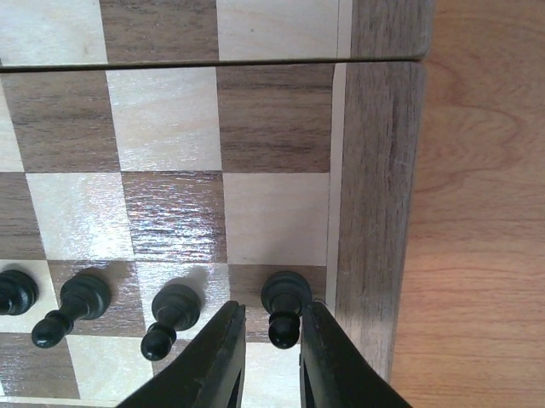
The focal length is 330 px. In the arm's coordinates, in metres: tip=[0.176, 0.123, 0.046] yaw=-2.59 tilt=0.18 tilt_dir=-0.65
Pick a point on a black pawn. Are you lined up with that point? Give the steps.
Black pawn: at (86, 297)
Where the gripper would land: (276, 321)
Gap right in the picture ≈ -0.061 m
Gap up in the picture ≈ 0.001 m
Picture right, in the arm's axes = (cos(yaw), sin(yaw)) = (cos(-2.59), sin(-2.59)) = (-0.852, -0.524)
Picture up, in the arm's axes = (-sin(yaw), cos(yaw)) = (0.524, -0.852)
Move = gap right · picture right + gap up · picture up = -0.061 · (-0.852, -0.524) + 0.001 · (0.524, -0.852) = (0.052, 0.031) m
Target = tip + move = (0.176, 0.123) + (0.052, 0.031) = (0.228, 0.154) m
Distance to move = √(0.052² + 0.031²) = 0.061 m
Lined up (within 0.02 m)? 0.061 ≥ 0.02, so no
